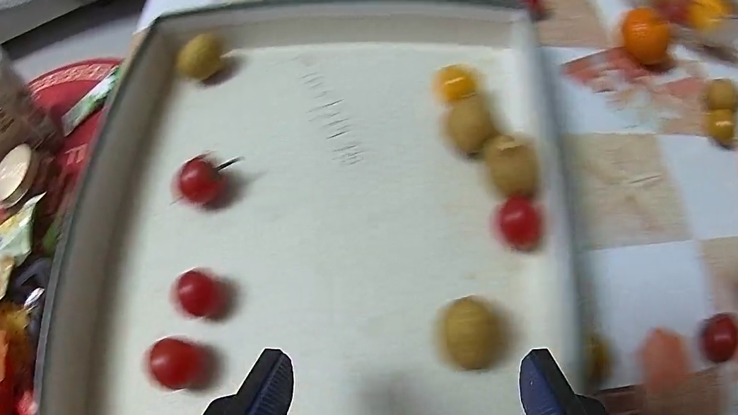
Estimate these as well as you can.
Suppose someone exchanges the positions of the orange at x=647, y=36 and the red cherry tomato at x=517, y=218; where would the orange at x=647, y=36 sit relative to the red cherry tomato at x=517, y=218 in the photo, left or right?
left

Nudge the orange at x=647, y=36 a little rightward in the picture: are the red cherry tomato at x=517, y=218 and the orange at x=647, y=36 then further apart or closer together?
further apart

